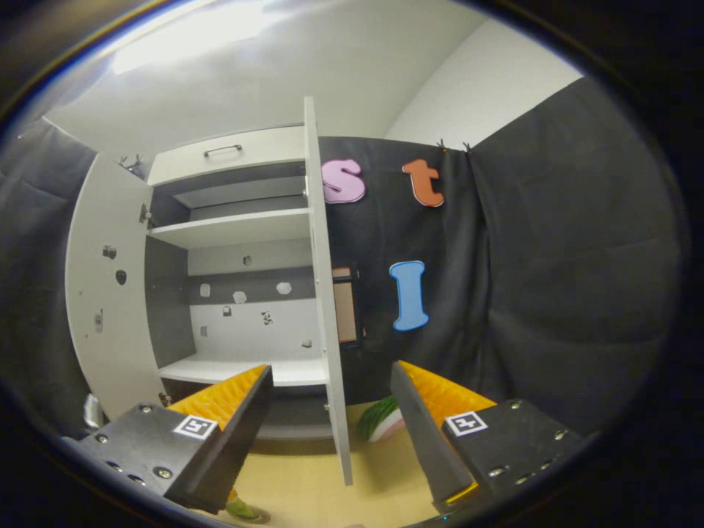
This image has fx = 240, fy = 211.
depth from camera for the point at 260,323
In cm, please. I'd say 75.5 centimetres.
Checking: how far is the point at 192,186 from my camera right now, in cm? Around 55.1 centimetres.
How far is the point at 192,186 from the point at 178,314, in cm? Around 47.8 centimetres, point to point.
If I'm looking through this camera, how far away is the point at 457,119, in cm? Its depth is about 114.0 centimetres.
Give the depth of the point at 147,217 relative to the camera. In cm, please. Roughly 44.2 centimetres from the viewpoint.
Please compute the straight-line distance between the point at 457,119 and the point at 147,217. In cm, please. ~170.8 centimetres
